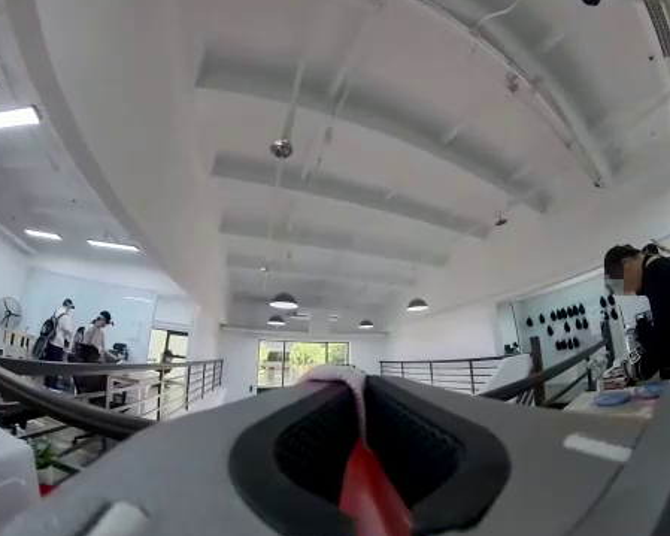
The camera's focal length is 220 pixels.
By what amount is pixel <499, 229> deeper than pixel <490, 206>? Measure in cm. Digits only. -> 61
